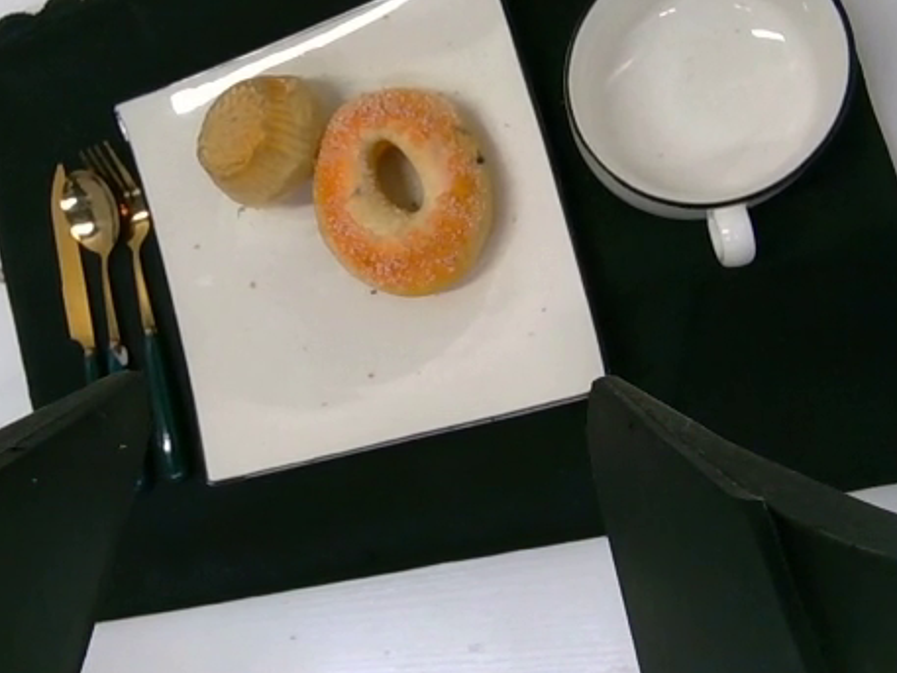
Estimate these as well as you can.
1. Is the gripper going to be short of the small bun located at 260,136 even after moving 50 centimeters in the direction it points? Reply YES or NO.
NO
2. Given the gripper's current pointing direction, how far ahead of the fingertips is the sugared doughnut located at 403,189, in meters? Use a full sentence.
The forward offset of the sugared doughnut located at 403,189 from the gripper's fingertips along the gripper's pointing direction is 0.190 meters.
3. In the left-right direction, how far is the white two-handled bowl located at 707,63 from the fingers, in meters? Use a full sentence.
The side offset from the fingertips to the white two-handled bowl located at 707,63 works out to 0.142 meters right.
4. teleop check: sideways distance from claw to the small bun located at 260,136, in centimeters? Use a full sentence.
Taken left-right from the claw, the small bun located at 260,136 is located 5.8 centimeters left.
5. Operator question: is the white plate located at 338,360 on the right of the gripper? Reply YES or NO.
NO
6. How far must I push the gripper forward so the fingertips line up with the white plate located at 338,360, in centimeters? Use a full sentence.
Only counting the approach direction, the white plate located at 338,360 is forward of the fingertip plane by 14.4 centimeters.
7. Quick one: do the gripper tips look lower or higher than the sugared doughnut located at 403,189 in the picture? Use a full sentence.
The gripper tips are lower in the picture.
